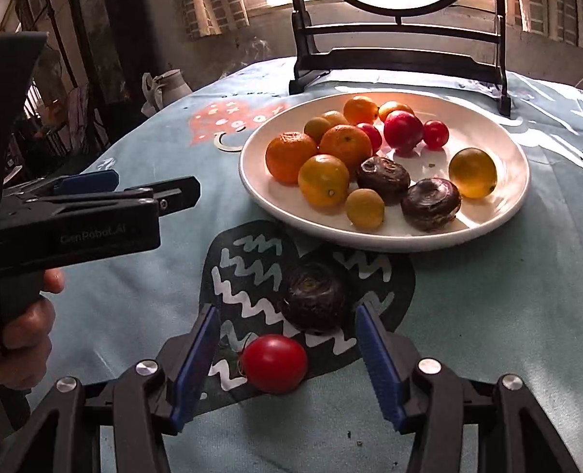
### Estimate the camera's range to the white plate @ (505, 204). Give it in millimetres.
roughly 164 mm

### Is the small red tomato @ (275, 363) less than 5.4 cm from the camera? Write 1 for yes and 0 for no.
0

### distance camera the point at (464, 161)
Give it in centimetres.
roughly 18.9 cm

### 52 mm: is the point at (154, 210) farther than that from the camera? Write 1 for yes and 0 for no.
1

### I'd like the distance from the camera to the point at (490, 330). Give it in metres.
roughly 0.133 m

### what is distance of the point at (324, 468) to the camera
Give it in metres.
roughly 0.107 m

